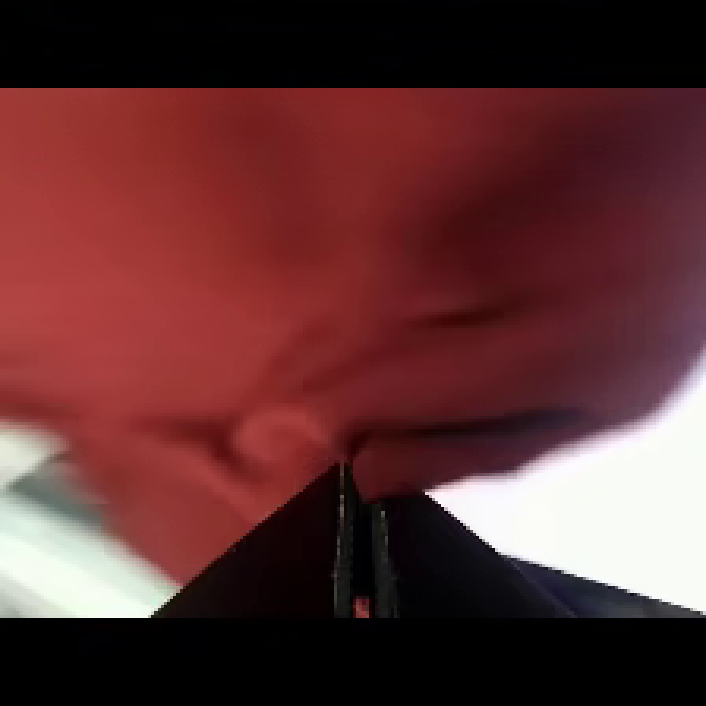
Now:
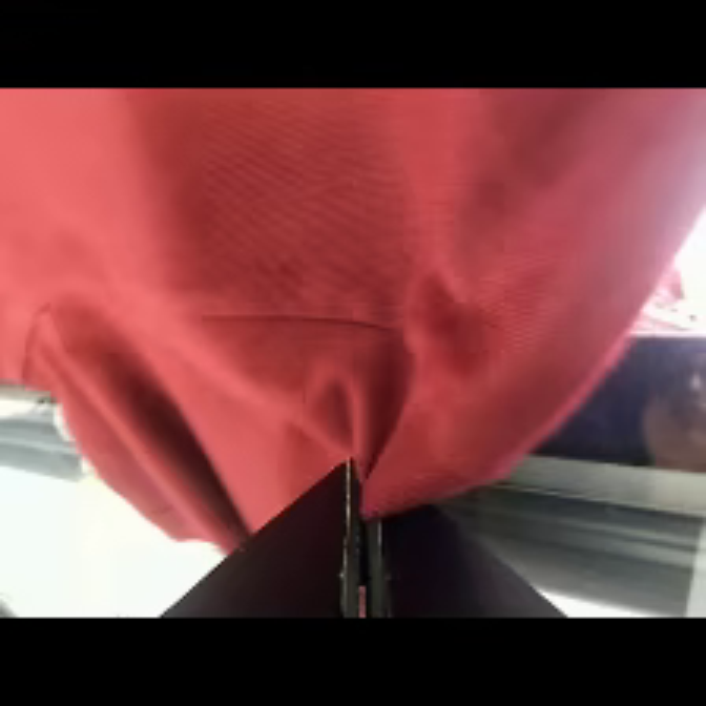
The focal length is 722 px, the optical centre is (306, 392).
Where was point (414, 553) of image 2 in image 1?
on the gripper
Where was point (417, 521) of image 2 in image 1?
on the gripper
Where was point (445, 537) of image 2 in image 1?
on the gripper
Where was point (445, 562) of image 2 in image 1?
on the gripper
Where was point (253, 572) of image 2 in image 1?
on the gripper
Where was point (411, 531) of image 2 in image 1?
on the gripper
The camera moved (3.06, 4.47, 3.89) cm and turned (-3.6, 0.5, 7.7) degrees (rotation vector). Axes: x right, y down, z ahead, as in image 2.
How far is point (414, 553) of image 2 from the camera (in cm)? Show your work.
Same point in image 1: it moves with the camera, so can't triangulate
Estimated depth ≈ 11.5 cm
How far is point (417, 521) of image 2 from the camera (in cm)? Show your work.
Same point in image 1: it moves with the camera, so can't triangulate
Estimated depth ≈ 12.7 cm
